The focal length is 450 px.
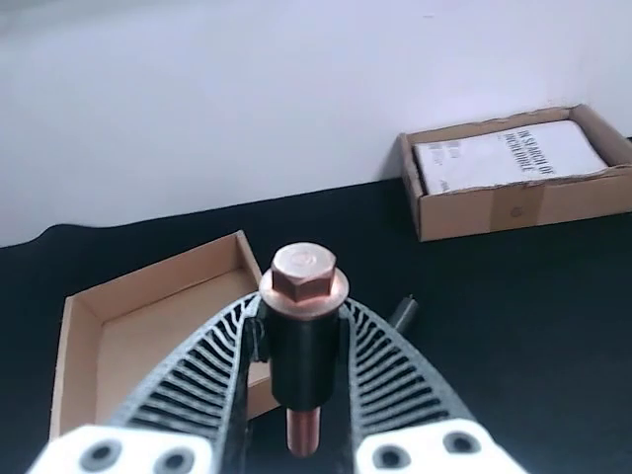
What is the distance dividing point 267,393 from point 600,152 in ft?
1.155

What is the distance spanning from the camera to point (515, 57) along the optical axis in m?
0.404

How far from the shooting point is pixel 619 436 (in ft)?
0.809

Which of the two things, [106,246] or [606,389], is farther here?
[106,246]

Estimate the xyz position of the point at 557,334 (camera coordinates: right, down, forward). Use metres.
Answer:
(0.165, 0.070, 0.302)

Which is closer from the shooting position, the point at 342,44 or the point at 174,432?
the point at 174,432

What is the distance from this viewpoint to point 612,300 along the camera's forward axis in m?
0.312

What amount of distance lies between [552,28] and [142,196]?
16.91 inches

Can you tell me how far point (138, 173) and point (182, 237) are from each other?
8.1 centimetres

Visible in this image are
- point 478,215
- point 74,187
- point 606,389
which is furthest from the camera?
point 74,187

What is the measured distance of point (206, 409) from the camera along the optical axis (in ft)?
0.288

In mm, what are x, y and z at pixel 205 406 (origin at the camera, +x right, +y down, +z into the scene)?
(-21, 35, 88)

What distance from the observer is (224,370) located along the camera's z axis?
99 mm

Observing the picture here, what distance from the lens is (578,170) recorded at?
1.227ft

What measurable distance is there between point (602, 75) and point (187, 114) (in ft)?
1.283

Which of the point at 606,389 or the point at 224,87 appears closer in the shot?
the point at 606,389

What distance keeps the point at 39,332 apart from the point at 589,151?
1.683 feet

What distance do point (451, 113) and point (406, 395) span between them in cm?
39.6

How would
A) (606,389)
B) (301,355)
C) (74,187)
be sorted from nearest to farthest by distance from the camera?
1. (301,355)
2. (606,389)
3. (74,187)

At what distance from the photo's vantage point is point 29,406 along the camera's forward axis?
0.351 meters

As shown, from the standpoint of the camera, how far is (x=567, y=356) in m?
0.288

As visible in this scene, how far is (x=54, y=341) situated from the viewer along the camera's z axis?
1.303 ft

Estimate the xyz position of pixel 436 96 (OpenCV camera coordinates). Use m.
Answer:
(0.120, -0.127, 0.428)
